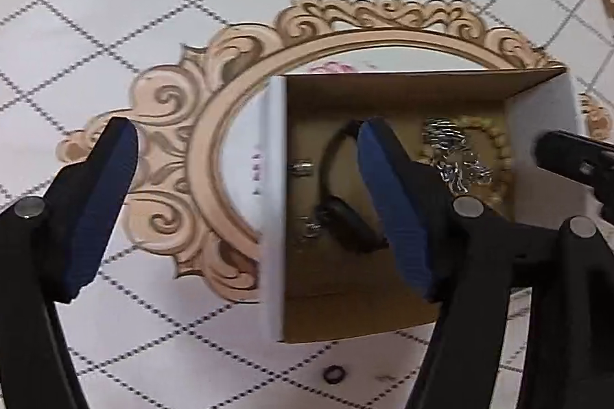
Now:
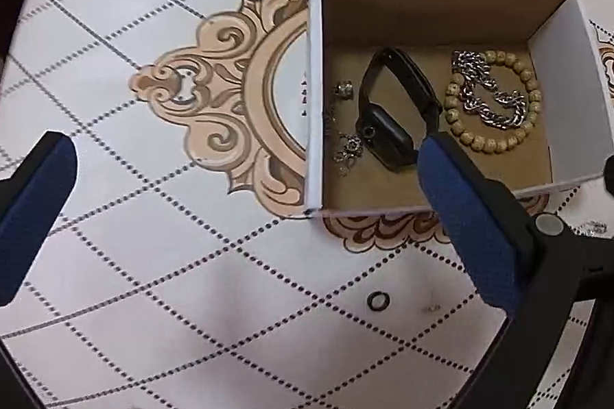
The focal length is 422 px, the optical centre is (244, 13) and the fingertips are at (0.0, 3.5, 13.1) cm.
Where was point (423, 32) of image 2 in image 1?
[393, 97]
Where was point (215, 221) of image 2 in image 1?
[163, 306]
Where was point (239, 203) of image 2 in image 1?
[188, 287]
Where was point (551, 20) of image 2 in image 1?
[536, 89]
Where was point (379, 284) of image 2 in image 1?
[335, 359]
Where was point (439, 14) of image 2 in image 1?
[413, 85]
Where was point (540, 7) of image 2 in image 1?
[526, 79]
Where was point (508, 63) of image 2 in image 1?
[482, 128]
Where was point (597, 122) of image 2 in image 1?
[574, 204]
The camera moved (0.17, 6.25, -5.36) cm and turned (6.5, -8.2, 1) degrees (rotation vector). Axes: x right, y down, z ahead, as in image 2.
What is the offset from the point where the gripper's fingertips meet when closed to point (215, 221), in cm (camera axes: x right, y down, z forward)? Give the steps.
Match in image 1: (163, 306)
Lens distortion: too large to triangulate
Depth ≈ 23.2 cm
Right of the camera ≈ -1.8 cm
Down from the camera ≈ 12.6 cm
Offset = (right, down, depth) - fingertips = (-1.8, 12.6, 23.2) - (0.0, 3.5, 13.1) = (-1.8, 9.1, 10.1) cm
Between the fingers? no
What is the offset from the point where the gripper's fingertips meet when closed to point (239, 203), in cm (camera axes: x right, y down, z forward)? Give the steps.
Match in image 1: (188, 287)
Lens distortion: too large to triangulate
Depth ≈ 23.7 cm
Right of the camera ≈ -0.3 cm
Down from the camera ≈ 11.5 cm
Offset = (right, down, depth) - fingertips = (-0.3, 11.5, 23.7) - (0.0, 3.5, 13.1) = (-0.3, 8.0, 10.6) cm
Between the fingers? no
